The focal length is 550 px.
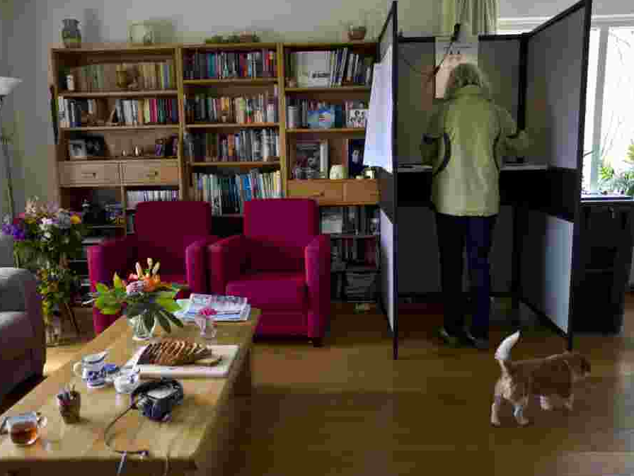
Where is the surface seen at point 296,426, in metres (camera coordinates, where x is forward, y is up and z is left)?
(2.50, -0.86, 0.09)

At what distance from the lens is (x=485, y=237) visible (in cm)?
330

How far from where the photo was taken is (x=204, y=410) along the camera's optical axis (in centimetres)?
172

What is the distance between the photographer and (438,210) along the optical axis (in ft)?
11.2

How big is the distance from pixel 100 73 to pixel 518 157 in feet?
10.5

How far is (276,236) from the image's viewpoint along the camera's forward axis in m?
3.90

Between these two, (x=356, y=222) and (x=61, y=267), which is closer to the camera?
(x=61, y=267)

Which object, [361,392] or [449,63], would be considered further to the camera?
[449,63]

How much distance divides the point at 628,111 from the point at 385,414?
3.54 meters

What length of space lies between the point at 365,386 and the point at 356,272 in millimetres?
1465

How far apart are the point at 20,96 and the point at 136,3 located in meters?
1.20

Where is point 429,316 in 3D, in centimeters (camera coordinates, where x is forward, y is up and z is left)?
(406, -58, -83)

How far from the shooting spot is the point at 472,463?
220cm

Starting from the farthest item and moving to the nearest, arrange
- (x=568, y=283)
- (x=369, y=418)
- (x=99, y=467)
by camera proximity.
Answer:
(x=568, y=283) → (x=369, y=418) → (x=99, y=467)

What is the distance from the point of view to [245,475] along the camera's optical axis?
2.14 metres

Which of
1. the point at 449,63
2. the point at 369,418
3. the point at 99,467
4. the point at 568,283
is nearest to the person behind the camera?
the point at 99,467

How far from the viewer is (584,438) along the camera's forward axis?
2.36 meters

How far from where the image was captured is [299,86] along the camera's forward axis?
423cm

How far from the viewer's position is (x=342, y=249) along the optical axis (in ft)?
14.5

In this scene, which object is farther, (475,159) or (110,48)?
(110,48)

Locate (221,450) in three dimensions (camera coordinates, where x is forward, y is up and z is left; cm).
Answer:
(227, -88, 39)

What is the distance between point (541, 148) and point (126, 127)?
305cm

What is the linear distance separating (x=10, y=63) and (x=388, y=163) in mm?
3263
